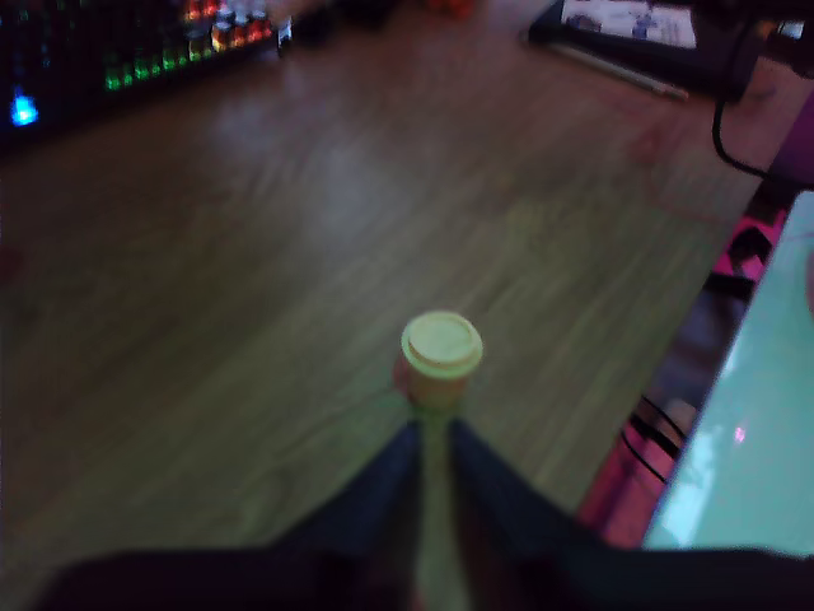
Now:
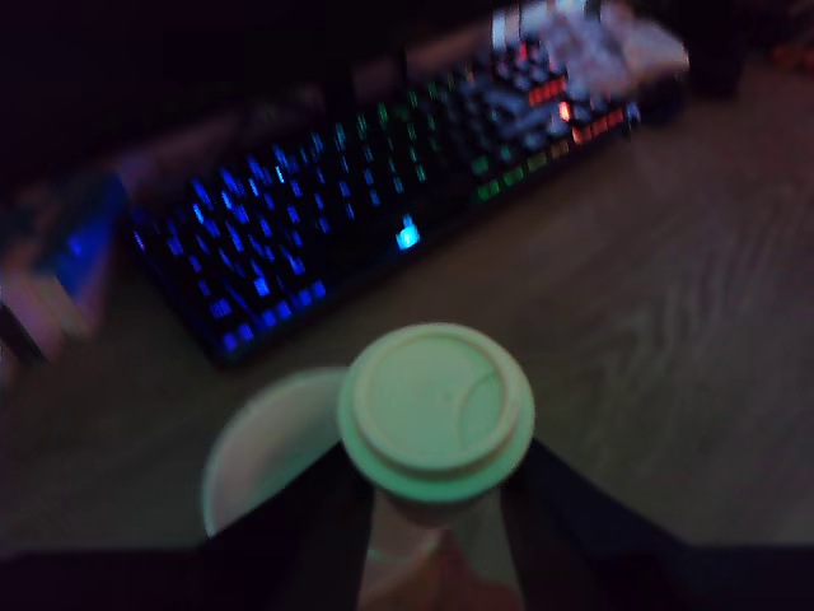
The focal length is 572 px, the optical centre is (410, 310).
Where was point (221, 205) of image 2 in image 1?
out of view
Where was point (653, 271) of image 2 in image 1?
[263, 149]
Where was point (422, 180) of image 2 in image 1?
[46, 66]
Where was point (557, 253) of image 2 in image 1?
[184, 137]
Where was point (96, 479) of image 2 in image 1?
out of view
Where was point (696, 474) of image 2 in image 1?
[240, 280]
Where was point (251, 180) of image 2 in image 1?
out of view
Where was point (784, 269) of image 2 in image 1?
[369, 147]
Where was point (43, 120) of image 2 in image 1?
out of view
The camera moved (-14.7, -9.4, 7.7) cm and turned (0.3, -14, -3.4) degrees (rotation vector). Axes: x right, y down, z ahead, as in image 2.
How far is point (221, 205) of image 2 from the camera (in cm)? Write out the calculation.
In image 1: out of view, so can't triangulate
Depth ~ 35.8 cm
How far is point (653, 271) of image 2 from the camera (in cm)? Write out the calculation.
In image 1: (263, 149)
Lens distortion: small
With the camera's turn undone = (263, 149) rotated by (-0.3, 14, 3.4) degrees = (415, 153)
Disparity in x = 415 - 653 = -238 px
Pixels from centre = 415 - 410 = 5 px
Depth = (focal length * move right - pixels from centre * move ahead) / disparity = (572 * (-14.7) - 5 * 7.7) / (-238) = (-8408.4 - 38.5) / (-238) = -8446.9 / (-238) = 35.5 cm
